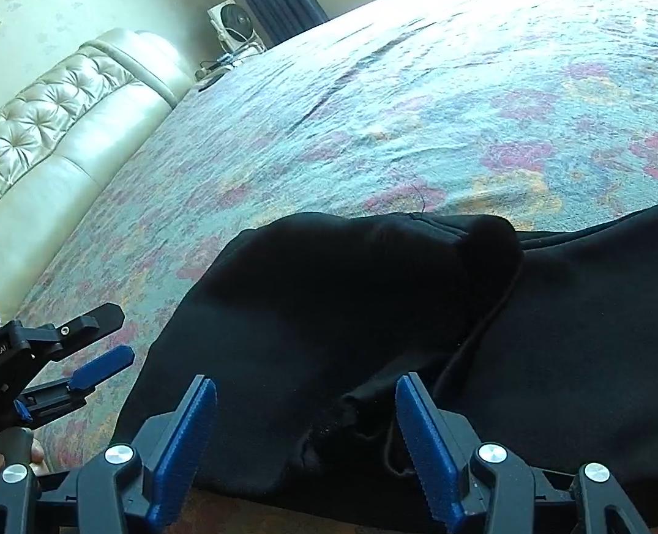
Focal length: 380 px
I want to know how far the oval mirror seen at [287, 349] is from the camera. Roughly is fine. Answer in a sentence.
I don't see the oval mirror anywhere in the frame.
